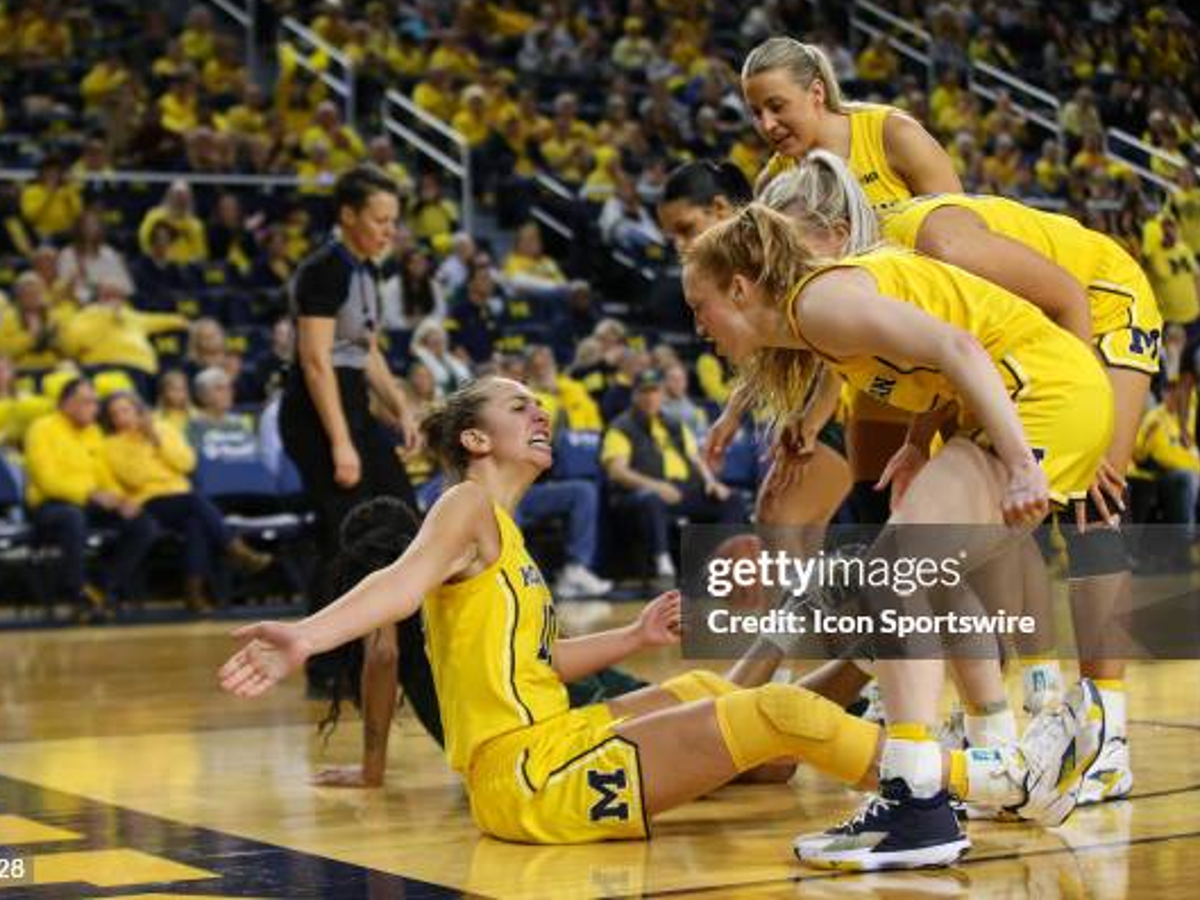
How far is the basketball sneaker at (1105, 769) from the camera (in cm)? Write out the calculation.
Opposite edges: (1107, 739), (1107, 802)
Actual size parallel to the image plane: about 13.7 cm
Size in the image = 802 - 739 = 63 px
Focal length: about 2300 px
Distance from the camera = focal length * actual size / size in the image = 2300 * 13.7 / 63 = 500.2 cm
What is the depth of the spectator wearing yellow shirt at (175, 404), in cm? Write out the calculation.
Opposite edges: (171, 368), (184, 433)
Actual size parallel to the image plane: about 35.5 cm
Size in the image = sqrt((184 - 171)^2 + (433 - 368)^2) = 66 px
Distance from the camera = focal length * actual size / size in the image = 2300 * 35.5 / 66 = 1237.1 cm
